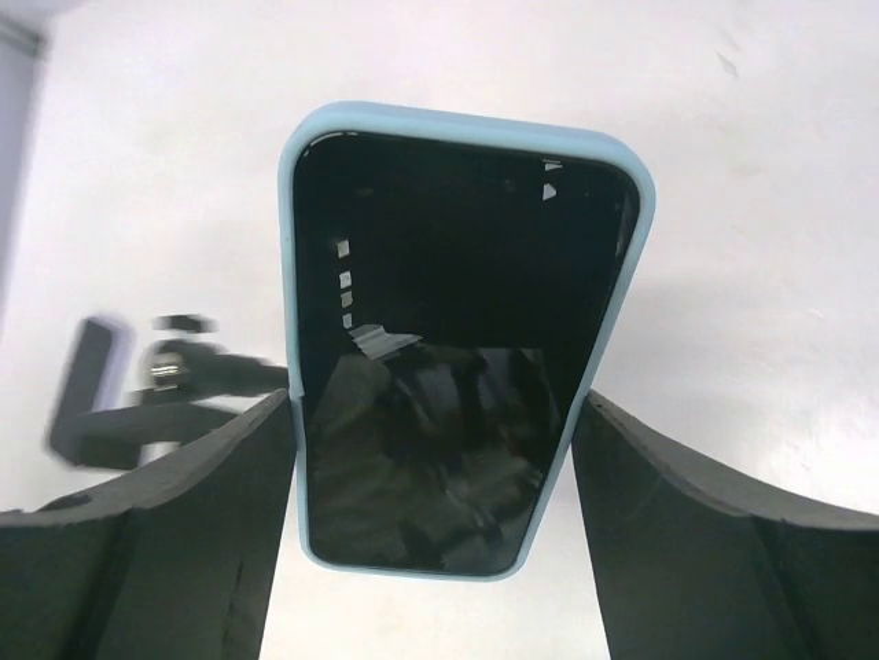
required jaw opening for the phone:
0.07 metres
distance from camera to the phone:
0.12 metres
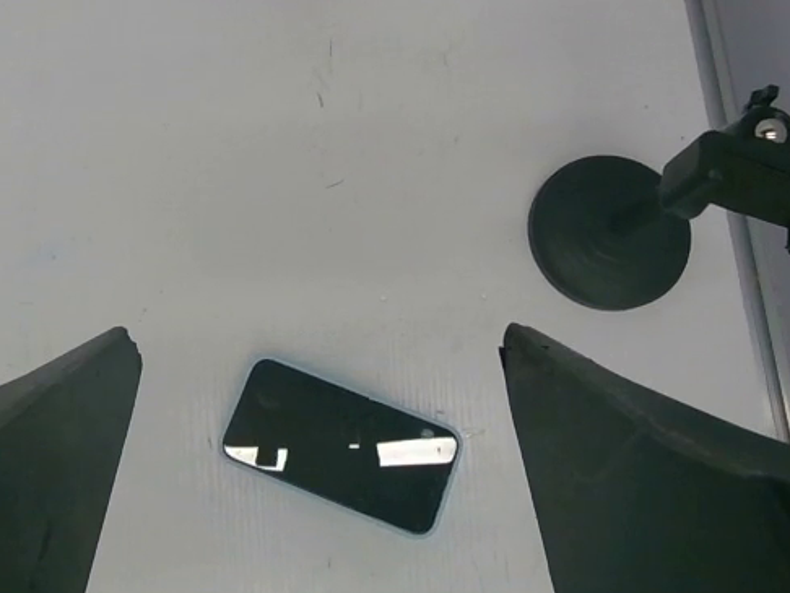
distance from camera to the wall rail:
0.48 metres
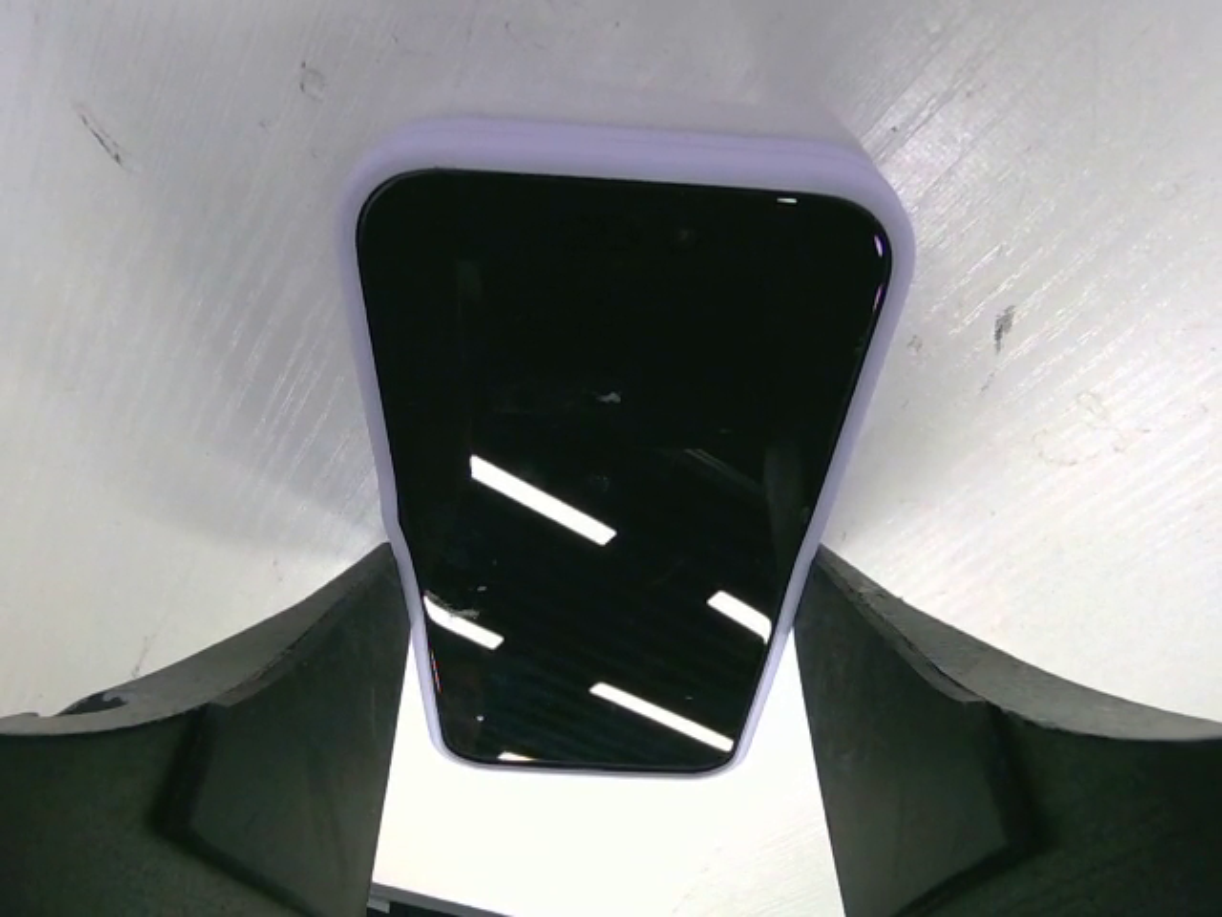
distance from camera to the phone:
0.12 metres
